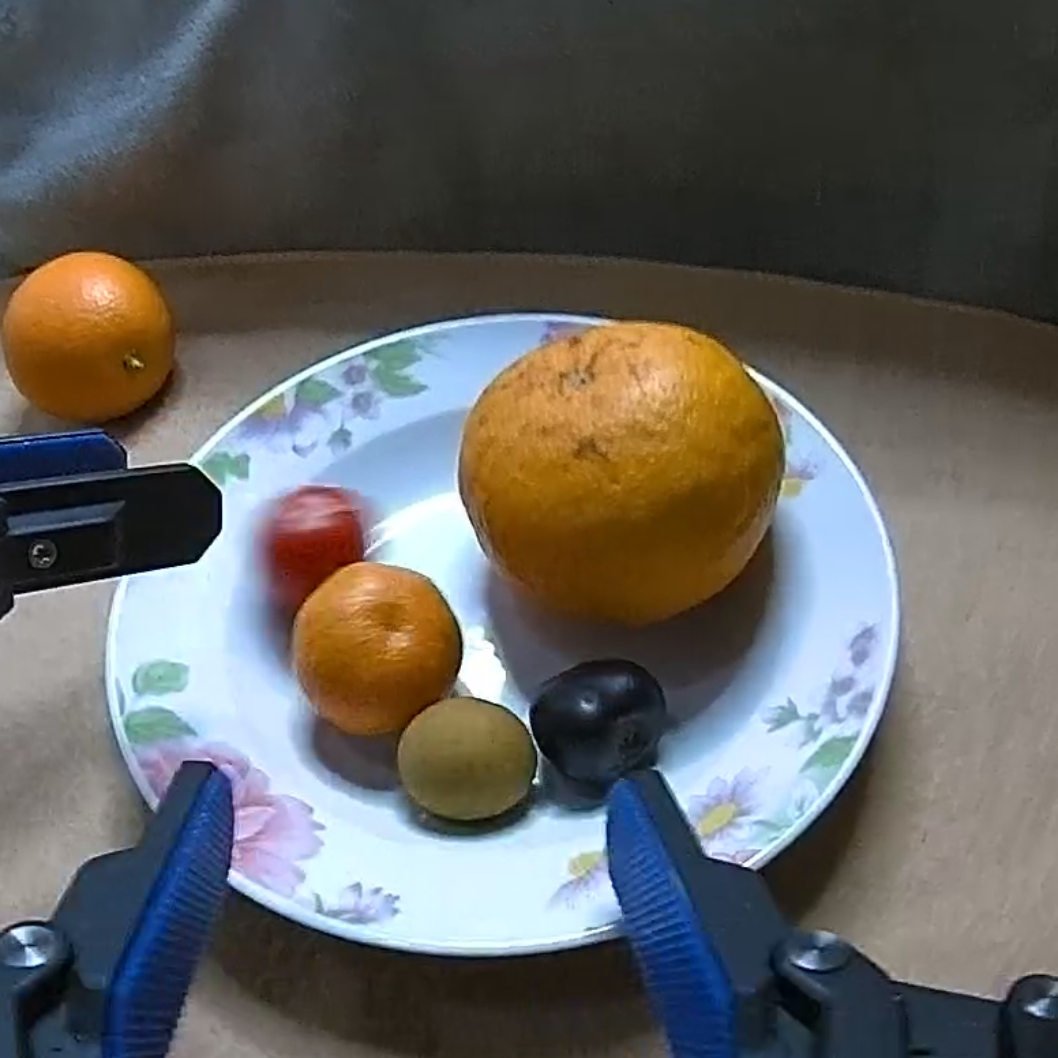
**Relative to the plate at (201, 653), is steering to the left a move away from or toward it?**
toward

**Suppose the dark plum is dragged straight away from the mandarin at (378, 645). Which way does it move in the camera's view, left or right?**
right

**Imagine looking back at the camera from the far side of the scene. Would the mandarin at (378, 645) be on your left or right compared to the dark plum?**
right

